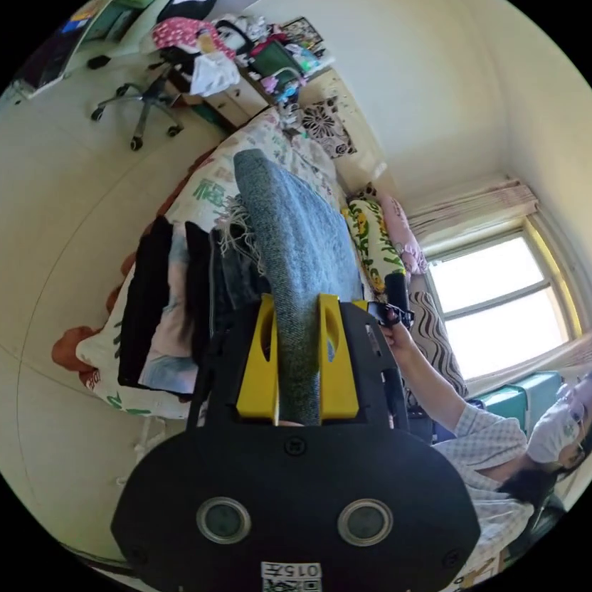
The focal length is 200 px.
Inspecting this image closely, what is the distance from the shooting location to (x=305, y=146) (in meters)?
1.252

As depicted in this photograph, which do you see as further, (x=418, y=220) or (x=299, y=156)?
(x=418, y=220)

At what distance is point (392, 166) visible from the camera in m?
1.788

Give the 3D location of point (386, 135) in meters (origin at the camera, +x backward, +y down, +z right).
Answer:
(-1.513, -1.637, 0.914)

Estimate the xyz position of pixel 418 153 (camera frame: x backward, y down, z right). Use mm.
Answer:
(-1600, -1565, 1348)

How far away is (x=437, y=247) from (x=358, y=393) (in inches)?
95.98

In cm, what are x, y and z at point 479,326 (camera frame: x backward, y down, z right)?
(-143.1, 31.2, 177.5)

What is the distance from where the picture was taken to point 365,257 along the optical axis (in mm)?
1620

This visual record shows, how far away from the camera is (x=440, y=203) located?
6.082 ft

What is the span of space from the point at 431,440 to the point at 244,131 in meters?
1.818

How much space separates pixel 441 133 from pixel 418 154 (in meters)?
0.386

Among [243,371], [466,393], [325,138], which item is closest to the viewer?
[243,371]

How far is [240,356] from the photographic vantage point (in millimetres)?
80

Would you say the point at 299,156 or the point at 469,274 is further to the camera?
the point at 469,274

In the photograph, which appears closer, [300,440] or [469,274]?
[300,440]

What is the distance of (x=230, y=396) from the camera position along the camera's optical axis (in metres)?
0.066

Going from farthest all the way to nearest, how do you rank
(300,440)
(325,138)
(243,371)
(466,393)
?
(325,138)
(466,393)
(243,371)
(300,440)

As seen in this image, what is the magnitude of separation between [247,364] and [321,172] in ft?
5.491

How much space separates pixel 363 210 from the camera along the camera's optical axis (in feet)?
5.338

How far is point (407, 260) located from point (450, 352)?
0.837 meters

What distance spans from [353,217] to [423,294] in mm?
913

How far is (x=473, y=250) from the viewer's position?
1.695 metres

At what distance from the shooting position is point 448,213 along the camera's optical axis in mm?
1752
